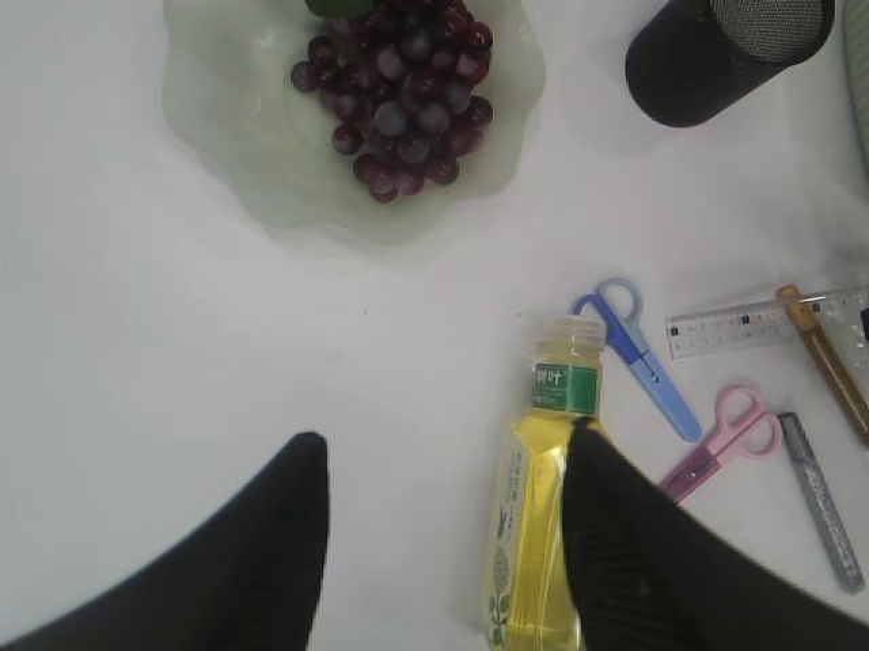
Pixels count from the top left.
Q1. How should I move, left or right, to get my gripper in line with the yellow bottle @ (538,529)?
A) left B) right
A1. B

Q2. how far do I still have to push forward to be even with the yellow bottle @ (538,529)
A) 16.0 in B) 31.1 in C) 8.2 in D) 60.4 in
A2. C

Q3. Teleop check: in the wrist view, should I jog up or down to line up with the yellow bottle @ (538,529), and how far?
A) 7.2 in down B) 7.2 in up
A3. A

